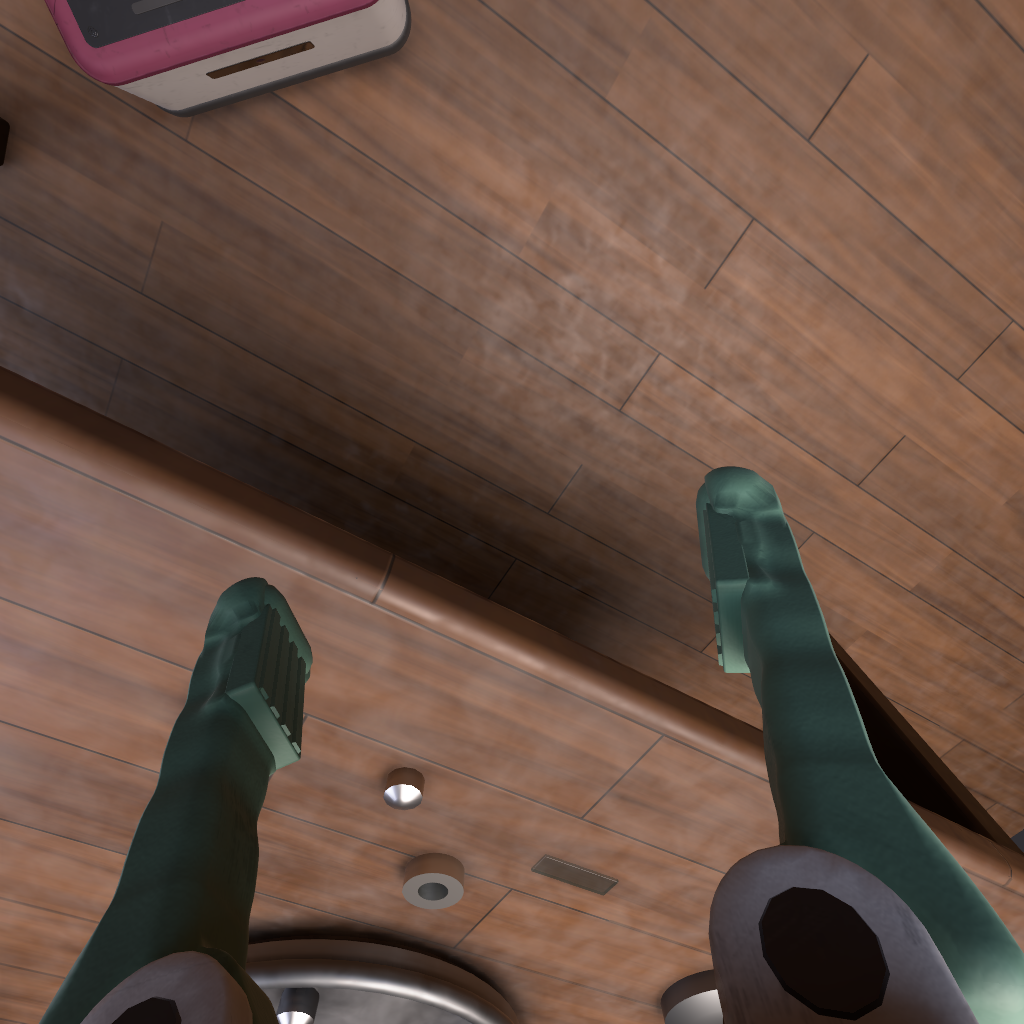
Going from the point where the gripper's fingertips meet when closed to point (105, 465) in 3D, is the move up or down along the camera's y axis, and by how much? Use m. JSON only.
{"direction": "up", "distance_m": 0.043}

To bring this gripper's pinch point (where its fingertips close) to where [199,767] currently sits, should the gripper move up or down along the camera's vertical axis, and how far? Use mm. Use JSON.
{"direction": "down", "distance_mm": 26}

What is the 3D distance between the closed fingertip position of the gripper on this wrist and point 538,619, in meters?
1.164

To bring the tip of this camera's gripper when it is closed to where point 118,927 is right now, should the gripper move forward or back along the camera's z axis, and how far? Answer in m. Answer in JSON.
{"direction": "back", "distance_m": 0.070}

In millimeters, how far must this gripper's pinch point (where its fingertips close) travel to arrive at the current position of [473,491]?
993

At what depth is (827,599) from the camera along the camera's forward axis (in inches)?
50.08

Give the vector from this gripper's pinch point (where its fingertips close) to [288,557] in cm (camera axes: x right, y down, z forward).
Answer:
(-14.4, 1.5, 22.2)

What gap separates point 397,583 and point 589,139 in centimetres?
83.5

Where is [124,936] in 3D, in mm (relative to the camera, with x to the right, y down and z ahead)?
(-46, 50, 64)

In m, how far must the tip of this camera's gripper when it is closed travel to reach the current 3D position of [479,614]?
0.272

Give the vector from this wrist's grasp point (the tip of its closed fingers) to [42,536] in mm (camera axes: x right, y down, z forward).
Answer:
(-296, 1, 209)

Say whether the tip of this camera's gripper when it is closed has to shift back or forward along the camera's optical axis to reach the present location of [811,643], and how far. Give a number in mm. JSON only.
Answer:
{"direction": "back", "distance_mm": 56}

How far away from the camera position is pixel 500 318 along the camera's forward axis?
976mm

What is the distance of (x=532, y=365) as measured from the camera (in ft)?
3.328

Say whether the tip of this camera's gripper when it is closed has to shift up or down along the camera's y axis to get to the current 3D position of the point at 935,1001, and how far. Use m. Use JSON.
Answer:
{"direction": "down", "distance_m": 0.022}

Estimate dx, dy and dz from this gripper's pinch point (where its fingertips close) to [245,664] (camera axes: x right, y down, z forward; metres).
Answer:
(-0.048, 0.015, -0.029)

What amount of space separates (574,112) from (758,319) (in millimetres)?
472

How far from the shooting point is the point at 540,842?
0.495 metres

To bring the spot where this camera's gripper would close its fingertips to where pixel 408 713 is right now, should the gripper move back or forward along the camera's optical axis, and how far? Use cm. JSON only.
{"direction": "forward", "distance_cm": 28.5}

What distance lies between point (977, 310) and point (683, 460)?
1.923 ft
